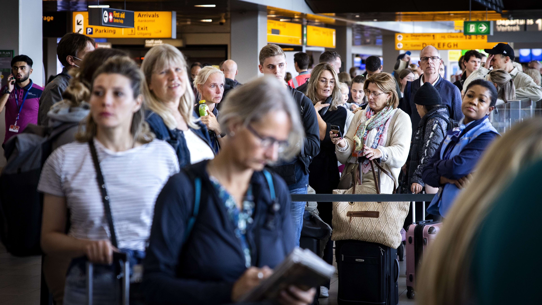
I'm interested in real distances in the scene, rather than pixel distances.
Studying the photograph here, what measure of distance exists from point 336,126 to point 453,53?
3142 centimetres

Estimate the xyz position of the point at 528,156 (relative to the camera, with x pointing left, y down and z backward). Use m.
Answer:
(-0.55, 0.01, -1.14)

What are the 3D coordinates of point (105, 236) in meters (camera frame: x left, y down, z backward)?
(0.64, 0.33, -2.09)

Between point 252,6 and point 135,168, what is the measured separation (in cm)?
1184

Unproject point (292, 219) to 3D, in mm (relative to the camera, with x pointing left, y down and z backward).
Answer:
(-164, 501, -4039)

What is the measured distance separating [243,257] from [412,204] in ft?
12.3

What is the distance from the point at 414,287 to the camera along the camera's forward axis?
4.51 metres

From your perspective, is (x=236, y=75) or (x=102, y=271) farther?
(x=236, y=75)

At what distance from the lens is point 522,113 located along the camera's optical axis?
7.42m

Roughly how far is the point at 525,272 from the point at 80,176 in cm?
162

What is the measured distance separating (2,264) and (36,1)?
5.01m

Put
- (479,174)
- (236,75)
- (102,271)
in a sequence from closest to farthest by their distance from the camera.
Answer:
(479,174)
(102,271)
(236,75)

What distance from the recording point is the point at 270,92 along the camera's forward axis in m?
1.59

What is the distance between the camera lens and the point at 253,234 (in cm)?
166

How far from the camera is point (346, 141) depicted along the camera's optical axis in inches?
188

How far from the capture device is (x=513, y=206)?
1.02m

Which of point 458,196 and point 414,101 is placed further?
point 414,101

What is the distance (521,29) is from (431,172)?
16582mm

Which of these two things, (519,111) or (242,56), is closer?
(519,111)

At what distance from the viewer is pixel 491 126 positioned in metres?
3.55

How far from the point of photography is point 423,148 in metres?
4.94

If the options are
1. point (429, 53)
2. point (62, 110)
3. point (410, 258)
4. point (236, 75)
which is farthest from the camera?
point (236, 75)

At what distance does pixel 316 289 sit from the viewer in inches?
172
